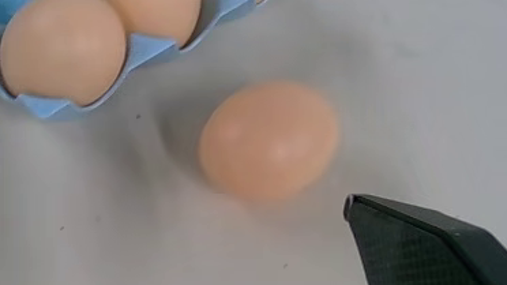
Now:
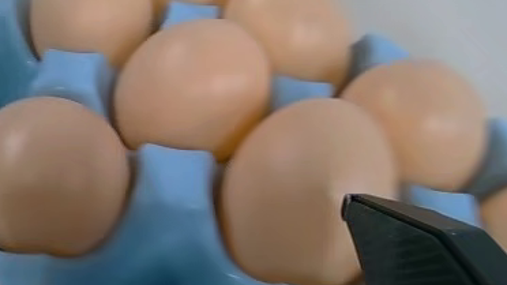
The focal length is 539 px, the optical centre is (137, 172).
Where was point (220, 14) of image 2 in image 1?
out of view
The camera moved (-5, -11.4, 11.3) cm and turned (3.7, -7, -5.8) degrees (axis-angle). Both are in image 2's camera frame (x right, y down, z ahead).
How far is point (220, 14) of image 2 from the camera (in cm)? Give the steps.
In image 1: out of view, so can't triangulate
Depth by eye ≈ 18.0 cm
